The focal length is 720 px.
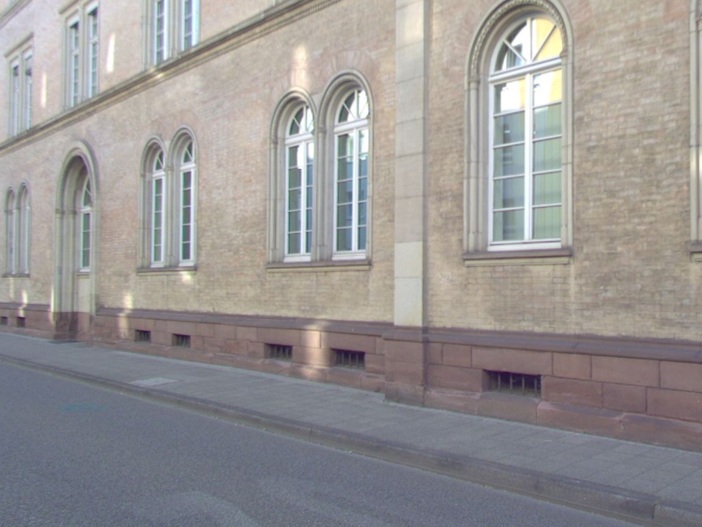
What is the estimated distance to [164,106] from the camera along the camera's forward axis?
1575cm

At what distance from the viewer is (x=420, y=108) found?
885 cm

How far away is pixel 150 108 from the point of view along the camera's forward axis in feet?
53.4

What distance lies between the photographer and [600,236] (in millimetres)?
6870

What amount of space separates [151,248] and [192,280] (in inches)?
101

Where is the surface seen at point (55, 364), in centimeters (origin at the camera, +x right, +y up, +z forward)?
(-584, -196, 1552)

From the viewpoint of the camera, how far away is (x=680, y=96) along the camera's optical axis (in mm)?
6175

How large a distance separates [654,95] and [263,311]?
7792mm

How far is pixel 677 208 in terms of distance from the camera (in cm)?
620

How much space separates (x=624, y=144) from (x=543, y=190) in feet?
5.62

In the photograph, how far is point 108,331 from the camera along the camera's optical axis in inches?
697

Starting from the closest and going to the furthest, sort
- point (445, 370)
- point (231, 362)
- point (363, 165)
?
point (445, 370), point (363, 165), point (231, 362)

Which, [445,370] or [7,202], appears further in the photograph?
[7,202]

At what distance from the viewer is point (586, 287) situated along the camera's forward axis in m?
6.95

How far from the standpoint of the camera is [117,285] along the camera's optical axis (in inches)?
691

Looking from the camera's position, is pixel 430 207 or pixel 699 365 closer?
pixel 699 365

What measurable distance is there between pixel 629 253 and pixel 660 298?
1.71 ft

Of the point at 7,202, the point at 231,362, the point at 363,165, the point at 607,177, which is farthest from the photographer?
the point at 7,202

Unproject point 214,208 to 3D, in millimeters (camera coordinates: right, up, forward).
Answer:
(-2474, 983, 13914)

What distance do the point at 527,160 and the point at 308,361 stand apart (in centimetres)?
497

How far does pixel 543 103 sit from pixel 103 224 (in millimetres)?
13350

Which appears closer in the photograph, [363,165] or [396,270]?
[396,270]

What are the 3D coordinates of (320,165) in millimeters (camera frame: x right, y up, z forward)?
(-436, 1469, 11265)
